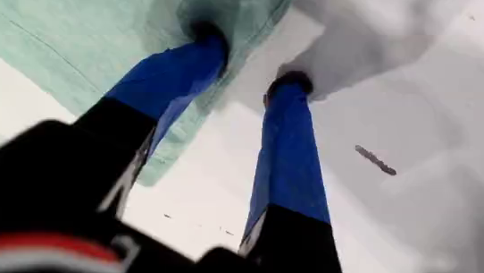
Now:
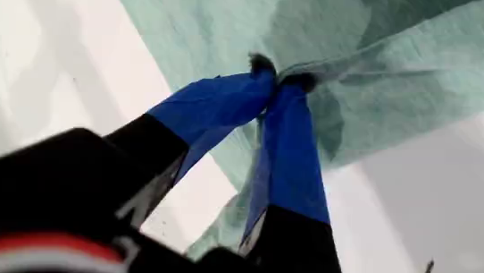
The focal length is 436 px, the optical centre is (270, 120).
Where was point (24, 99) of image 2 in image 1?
out of view
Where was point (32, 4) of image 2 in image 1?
out of view
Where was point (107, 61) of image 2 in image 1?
out of view
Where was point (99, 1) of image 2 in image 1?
out of view
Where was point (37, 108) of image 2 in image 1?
out of view
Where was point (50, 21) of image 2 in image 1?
out of view
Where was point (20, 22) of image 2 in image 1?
out of view
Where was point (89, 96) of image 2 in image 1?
out of view
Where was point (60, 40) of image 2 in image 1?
out of view
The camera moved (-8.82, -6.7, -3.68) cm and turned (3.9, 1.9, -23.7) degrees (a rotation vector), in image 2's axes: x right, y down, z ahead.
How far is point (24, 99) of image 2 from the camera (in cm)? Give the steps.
In image 1: out of view, so can't triangulate
Depth by eye: about 39.0 cm
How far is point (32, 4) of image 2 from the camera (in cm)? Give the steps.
In image 1: out of view, so can't triangulate
Depth by eye: about 33.8 cm
